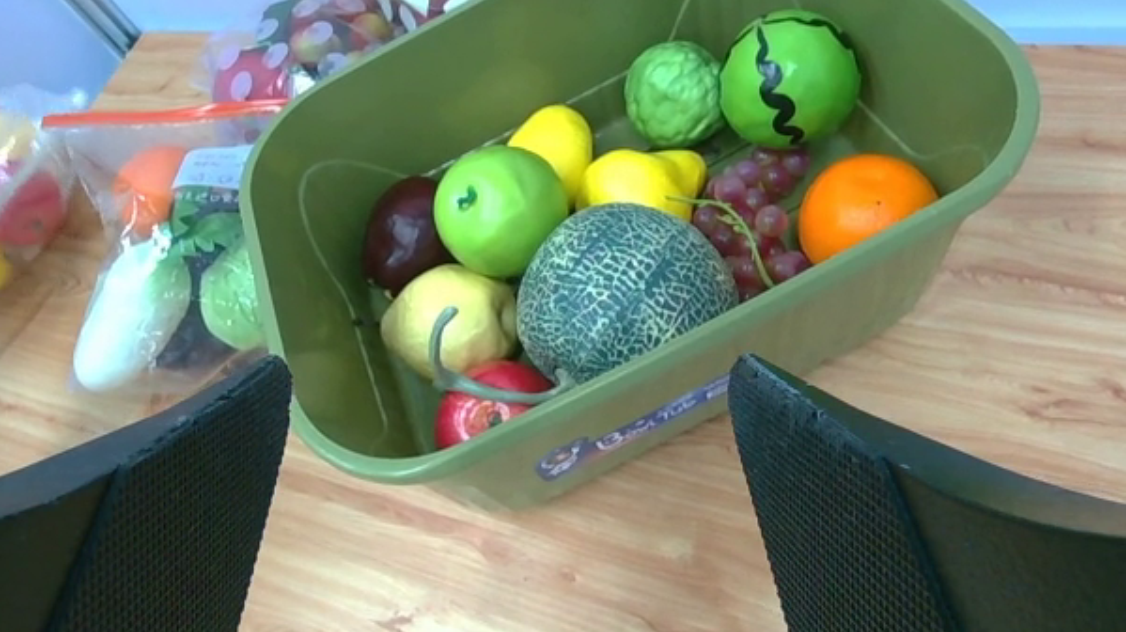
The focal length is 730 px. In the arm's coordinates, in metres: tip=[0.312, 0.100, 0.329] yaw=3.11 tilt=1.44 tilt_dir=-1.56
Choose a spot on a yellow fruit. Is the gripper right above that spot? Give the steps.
Yellow fruit: at (626, 177)
Going straight down, the gripper lands at: (674, 608)
Gap right in the picture: about 0.007 m, ignoring height (the point only appears left of the landing spot because of the viewpoint)
Gap up in the picture: about 0.229 m
Picture right, in the arm's axes = (cos(yaw), sin(yaw)) = (cos(3.11), sin(3.11)) = (-1.000, 0.032)
Picture up, in the arm's axes = (-sin(yaw), cos(yaw)) = (-0.032, -1.000)
Move = gap right * picture right + gap up * picture up = 0.007 * (-1.000, 0.032) + 0.229 * (-0.032, -1.000) = (-0.014, -0.229) m
Target = tip + move = (0.312, 0.100) + (-0.014, -0.229) = (0.298, -0.129) m
Length of the move = sqrt((-0.014)^2 + (-0.229)^2) = 0.229 m
Lined up (within 0.02 m)? 0.229 >= 0.02, so no
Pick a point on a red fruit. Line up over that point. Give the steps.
Red fruit: at (463, 414)
Going straight down, the gripper lands at: (674, 608)
Gap right in the picture: about -0.094 m
Gap up in the picture: about 0.088 m
Picture right, in the arm's axes = (cos(yaw), sin(yaw)) = (cos(3.11), sin(3.11)) = (-1.000, 0.032)
Picture up, in the arm's axes = (-sin(yaw), cos(yaw)) = (-0.032, -1.000)
Move = gap right * picture right + gap up * picture up = -0.094 * (-1.000, 0.032) + 0.088 * (-0.032, -1.000) = (0.091, -0.091) m
Target = tip + move = (0.312, 0.100) + (0.091, -0.091) = (0.403, 0.009) m
Length of the move = sqrt(0.091^2 + (-0.091)^2) = 0.129 m
Lined up to begin with (within 0.02 m)? 0.129 >= 0.02, so no
